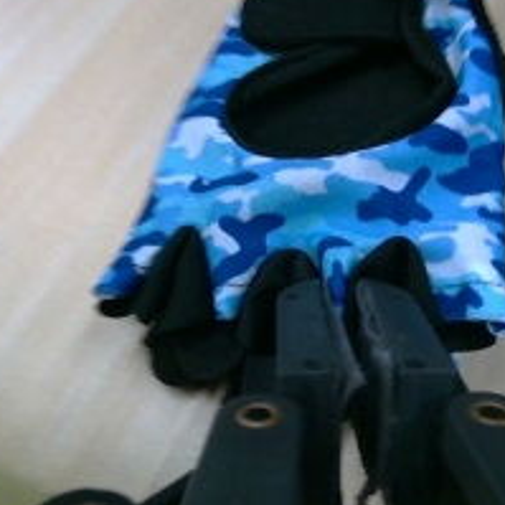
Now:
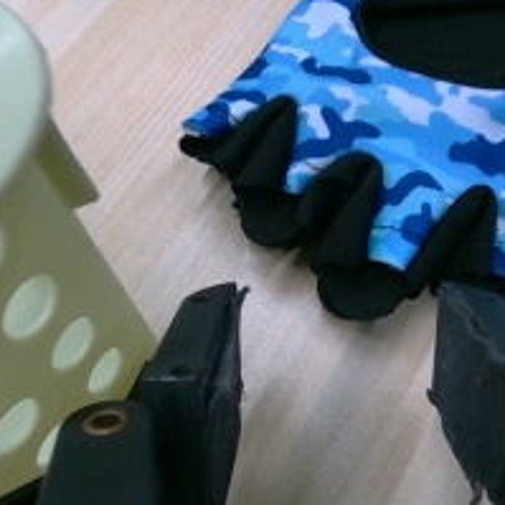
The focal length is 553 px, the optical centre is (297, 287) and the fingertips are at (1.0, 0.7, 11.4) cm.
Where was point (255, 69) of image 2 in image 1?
[147, 211]
